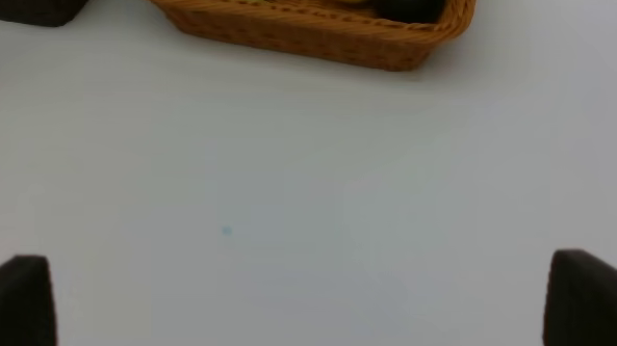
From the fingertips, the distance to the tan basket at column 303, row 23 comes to 397mm.
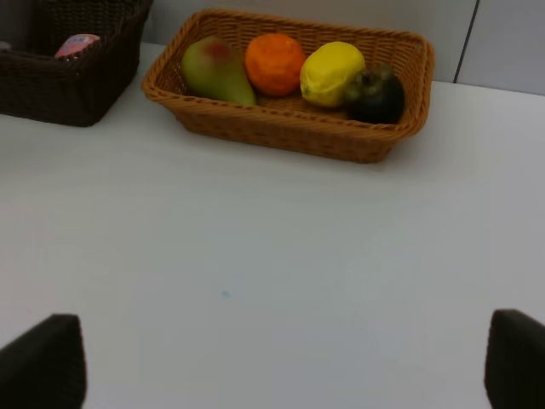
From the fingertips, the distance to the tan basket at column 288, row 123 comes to 397mm.
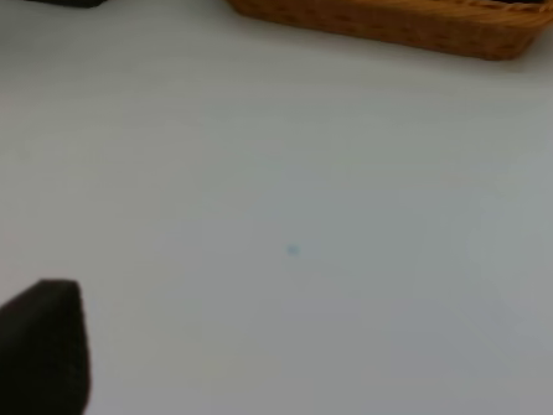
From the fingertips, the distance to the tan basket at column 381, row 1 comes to 398mm.
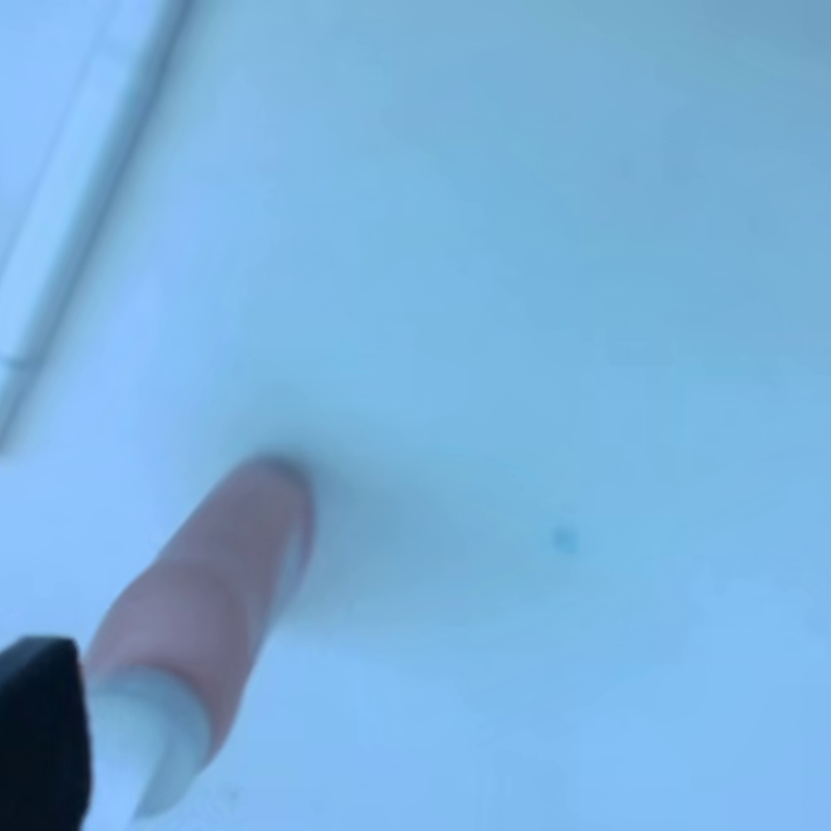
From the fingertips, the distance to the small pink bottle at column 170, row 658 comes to 109mm.
